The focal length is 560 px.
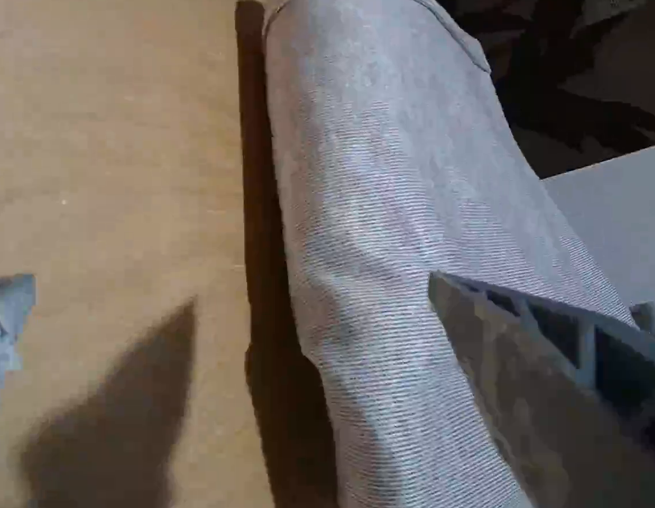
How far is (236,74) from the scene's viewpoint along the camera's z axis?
23.1 centimetres

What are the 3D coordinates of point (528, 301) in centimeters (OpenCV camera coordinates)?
(3.3, 0.8, 9.9)

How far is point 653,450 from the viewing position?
0.07 metres

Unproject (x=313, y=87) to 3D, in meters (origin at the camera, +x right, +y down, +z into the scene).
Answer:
(-0.003, -0.060, 0.204)

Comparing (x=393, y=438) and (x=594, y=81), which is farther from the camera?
(x=594, y=81)

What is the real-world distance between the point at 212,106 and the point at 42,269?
0.10m

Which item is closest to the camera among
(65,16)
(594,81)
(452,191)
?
(65,16)

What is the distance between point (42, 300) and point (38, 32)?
7.5 centimetres

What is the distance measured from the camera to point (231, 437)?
18.4 cm

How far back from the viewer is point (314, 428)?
22.9 cm

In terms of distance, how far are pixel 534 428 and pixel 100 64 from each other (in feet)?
0.49

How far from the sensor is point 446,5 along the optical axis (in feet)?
4.00

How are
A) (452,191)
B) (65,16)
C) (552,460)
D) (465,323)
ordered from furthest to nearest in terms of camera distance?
(452,191) > (65,16) > (465,323) > (552,460)

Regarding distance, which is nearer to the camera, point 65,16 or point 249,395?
point 65,16

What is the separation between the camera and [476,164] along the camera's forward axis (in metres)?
0.25

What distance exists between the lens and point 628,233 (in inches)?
32.26

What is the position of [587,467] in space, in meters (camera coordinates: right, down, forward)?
(0.034, 0.028, 0.077)

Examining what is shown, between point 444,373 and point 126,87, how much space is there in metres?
0.14

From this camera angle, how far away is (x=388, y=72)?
0.698 feet

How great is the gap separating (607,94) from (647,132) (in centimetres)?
11.3

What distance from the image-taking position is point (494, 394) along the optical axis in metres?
0.10

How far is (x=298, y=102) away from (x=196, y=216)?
59mm

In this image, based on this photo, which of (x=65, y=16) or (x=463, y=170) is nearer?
(x=65, y=16)
